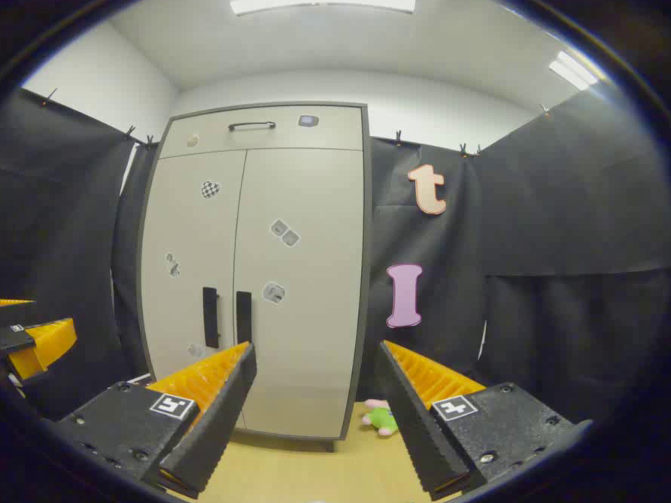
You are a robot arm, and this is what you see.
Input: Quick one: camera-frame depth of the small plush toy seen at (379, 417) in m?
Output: About 0.604 metres
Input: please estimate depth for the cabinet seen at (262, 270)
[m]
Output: About 0.450 metres
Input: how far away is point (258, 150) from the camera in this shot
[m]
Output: About 0.474 metres
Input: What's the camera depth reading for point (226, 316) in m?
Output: About 0.441 metres
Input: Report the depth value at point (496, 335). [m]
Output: About 0.909 metres
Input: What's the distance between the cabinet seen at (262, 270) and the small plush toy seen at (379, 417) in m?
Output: About 0.666 metres
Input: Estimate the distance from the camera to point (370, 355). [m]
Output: About 0.976 metres
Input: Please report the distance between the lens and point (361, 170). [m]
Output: About 0.478 metres
